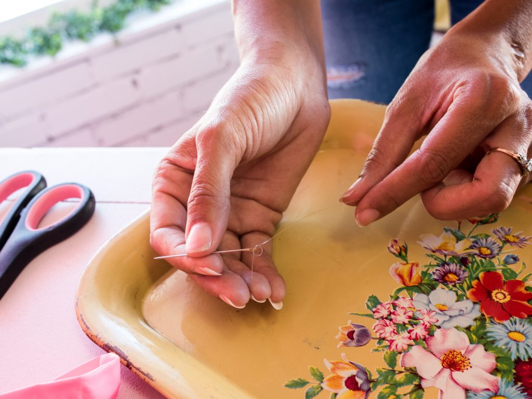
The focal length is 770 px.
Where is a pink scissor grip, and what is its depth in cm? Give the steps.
Position in the image: (51, 202)
Edges: (25, 221), (79, 186)
Size in the image = √((79 - 25)² + (221 - 186)²) = 64 px
Physical size ≈ 3.7 cm
Distance = focal length × physical size / size in the image = 770 × 3.7 / 64 = 44.5 cm
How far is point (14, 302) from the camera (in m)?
0.40
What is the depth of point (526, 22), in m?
0.41
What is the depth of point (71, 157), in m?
0.51
